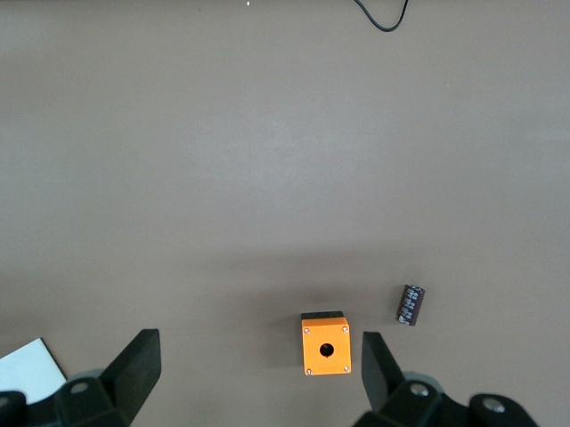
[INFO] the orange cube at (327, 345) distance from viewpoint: 54 cm
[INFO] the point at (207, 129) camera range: 57 cm
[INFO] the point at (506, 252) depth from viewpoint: 58 cm
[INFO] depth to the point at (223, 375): 60 cm
